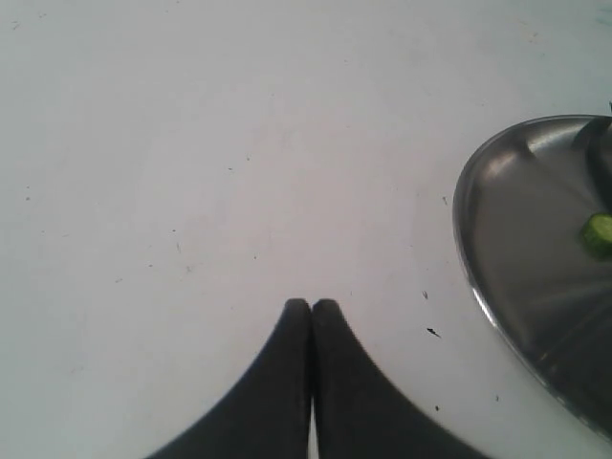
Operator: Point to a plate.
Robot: x=497, y=248
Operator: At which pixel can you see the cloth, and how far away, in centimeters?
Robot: Not in view.
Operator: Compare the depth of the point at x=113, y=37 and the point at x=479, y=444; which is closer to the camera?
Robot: The point at x=479, y=444.
